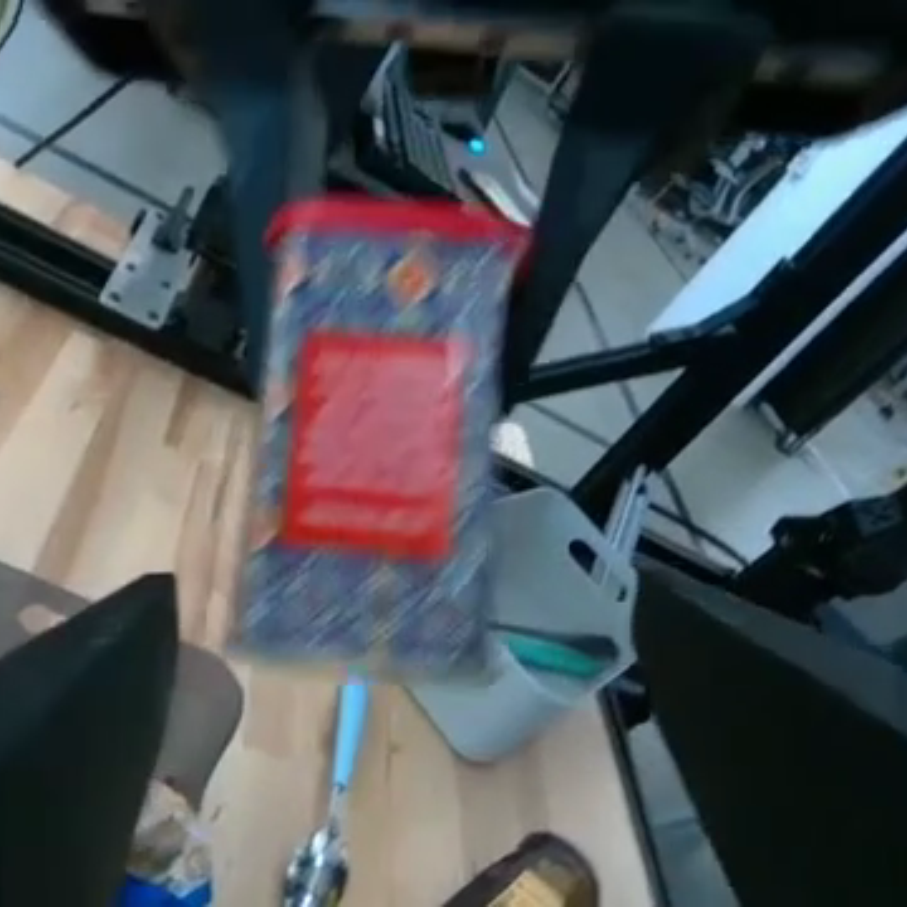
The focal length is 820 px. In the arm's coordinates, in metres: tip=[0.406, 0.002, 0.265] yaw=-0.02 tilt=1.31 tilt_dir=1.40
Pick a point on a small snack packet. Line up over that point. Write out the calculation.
Small snack packet: pixel (381, 394)
Where the gripper would land: below the image
Offset right in the image ~ -0.006 m
Offset up in the image ~ 0.040 m
Image right, in the arm's axes = (cos(yaw), sin(yaw)) = (cos(-0.02), sin(-0.02)) = (1.000, -0.020)
Image up, in the arm's axes = (-sin(yaw), cos(yaw)) = (0.020, 1.000)
Move = offset right * image right + offset up * image up = -0.006 * (1.000, -0.020) + 0.040 * (0.020, 1.000) = (-0.005, 0.040) m
Target = tip + move = (0.406, 0.002) + (-0.005, 0.040) = (0.401, 0.042) m
Length of the move = sqrt((-0.005)**2 + 0.040**2) = 0.040 m
Lined up before the move (within 0.02 m)? 0.040 >= 0.02, so no
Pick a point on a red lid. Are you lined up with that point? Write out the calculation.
Red lid: pixel (331, 212)
Where the gripper would land: below the image
Offset right in the image ~ -0.024 m
Offset up in the image ~ 0.062 m
Image right, in the arm's axes = (cos(yaw), sin(yaw)) = (cos(-0.02), sin(-0.02)) = (1.000, -0.020)
Image up, in the arm's axes = (-sin(yaw), cos(yaw)) = (0.020, 1.000)
Move = offset right * image right + offset up * image up = -0.024 * (1.000, -0.020) + 0.062 * (0.020, 1.000) = (-0.023, 0.062) m
Target = tip + move = (0.406, 0.002) + (-0.023, 0.062) = (0.383, 0.064) m
Length of the move = sqrt((-0.023)**2 + 0.062**2) = 0.066 m
Lined up (within 0.02 m)? 0.066 >= 0.02, so no
